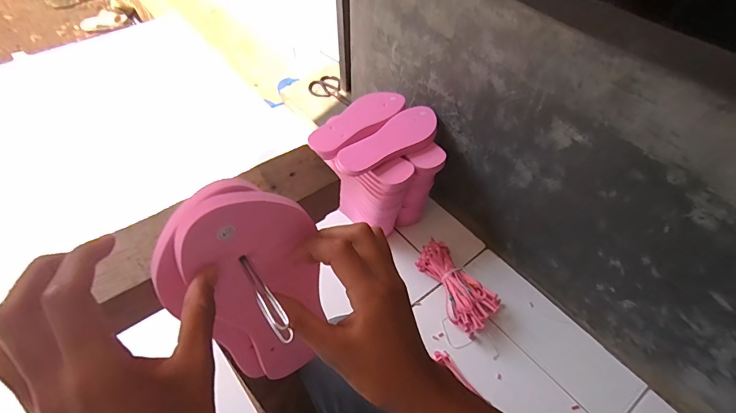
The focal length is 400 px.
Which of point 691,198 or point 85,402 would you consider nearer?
point 85,402

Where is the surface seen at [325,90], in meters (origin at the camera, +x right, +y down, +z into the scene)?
(-0.129, -0.355, 1.221)

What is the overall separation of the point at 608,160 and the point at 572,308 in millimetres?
345

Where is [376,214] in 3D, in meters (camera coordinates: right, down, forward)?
(0.018, 0.016, 0.854)

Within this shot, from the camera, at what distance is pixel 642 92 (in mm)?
532

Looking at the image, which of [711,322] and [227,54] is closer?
[711,322]

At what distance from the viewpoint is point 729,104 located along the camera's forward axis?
462 millimetres

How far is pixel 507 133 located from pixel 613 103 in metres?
0.201

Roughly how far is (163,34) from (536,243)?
178.6 cm

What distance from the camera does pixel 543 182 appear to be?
2.408 ft

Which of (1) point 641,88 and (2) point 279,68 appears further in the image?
(2) point 279,68

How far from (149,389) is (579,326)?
83.1cm

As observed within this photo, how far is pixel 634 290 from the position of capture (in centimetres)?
67.7

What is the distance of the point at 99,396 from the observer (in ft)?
0.606

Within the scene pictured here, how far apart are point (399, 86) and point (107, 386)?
2.819ft

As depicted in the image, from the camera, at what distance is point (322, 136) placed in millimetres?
830

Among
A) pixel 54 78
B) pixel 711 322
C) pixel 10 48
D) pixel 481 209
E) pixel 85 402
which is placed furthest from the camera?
pixel 10 48

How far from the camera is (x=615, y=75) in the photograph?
544mm

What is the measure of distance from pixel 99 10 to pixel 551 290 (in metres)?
2.662

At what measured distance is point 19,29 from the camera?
212.9cm

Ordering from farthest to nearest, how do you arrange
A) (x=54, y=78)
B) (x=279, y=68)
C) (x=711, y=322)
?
(x=54, y=78), (x=279, y=68), (x=711, y=322)

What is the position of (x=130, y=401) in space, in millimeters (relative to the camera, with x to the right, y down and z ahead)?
(-113, 93, 191)

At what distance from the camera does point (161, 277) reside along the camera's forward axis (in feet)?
0.845
